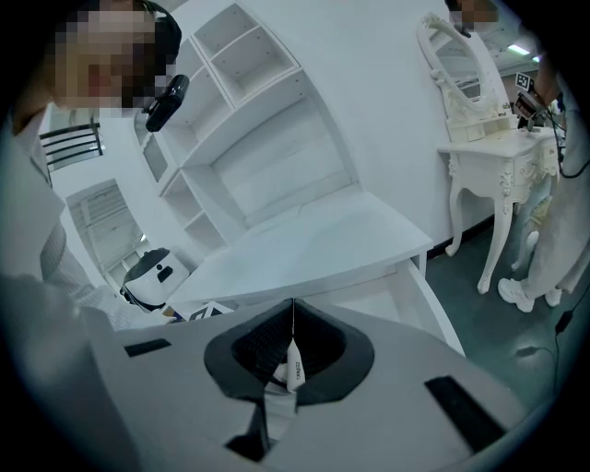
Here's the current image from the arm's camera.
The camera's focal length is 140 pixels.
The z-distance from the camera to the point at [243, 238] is 0.757 m.
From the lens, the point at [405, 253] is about 0.181 m away.
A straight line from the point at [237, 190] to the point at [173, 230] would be 0.889 m long.
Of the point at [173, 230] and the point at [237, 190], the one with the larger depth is the point at [173, 230].
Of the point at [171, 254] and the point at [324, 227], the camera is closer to the point at [324, 227].
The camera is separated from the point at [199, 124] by 0.642 m.
